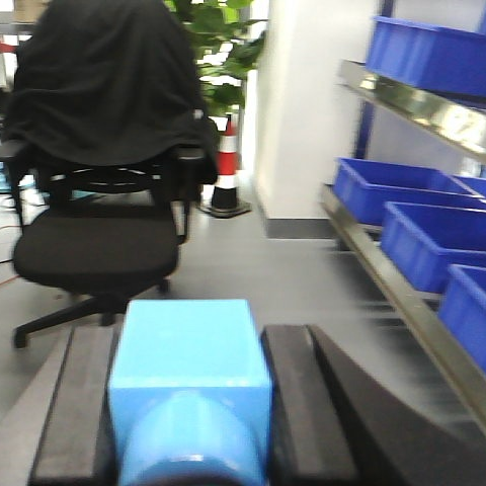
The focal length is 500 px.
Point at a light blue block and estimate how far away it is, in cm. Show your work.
Location: (190, 387)
Endpoints: (109, 392), (270, 392)
Apparent span = 270 - 109 = 161 px
True span ≈ 2.9 cm
Depth = focal length × true span / apparent span = 500 × 2.9 / 161 = 9.0 cm
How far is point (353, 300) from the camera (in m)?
1.960
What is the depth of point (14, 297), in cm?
193.9
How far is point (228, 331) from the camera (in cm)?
10.4
